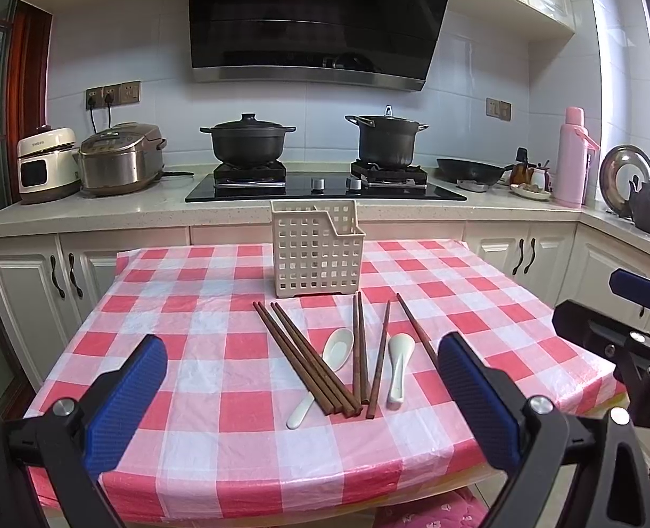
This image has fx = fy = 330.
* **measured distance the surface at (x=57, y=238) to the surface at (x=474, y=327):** 38.0 in
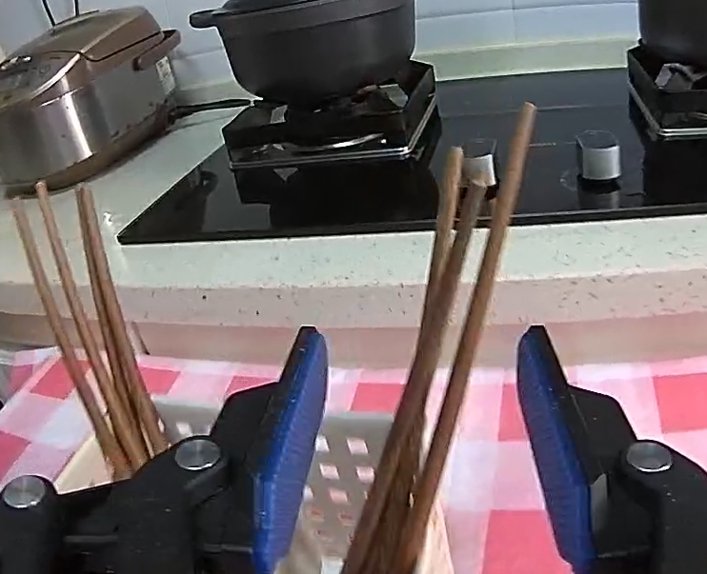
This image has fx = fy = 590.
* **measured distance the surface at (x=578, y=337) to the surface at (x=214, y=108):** 29.9 in
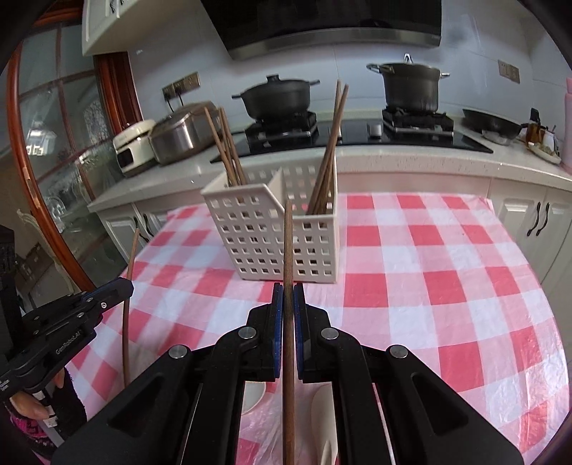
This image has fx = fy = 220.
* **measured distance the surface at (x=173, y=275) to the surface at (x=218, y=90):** 38.3 in
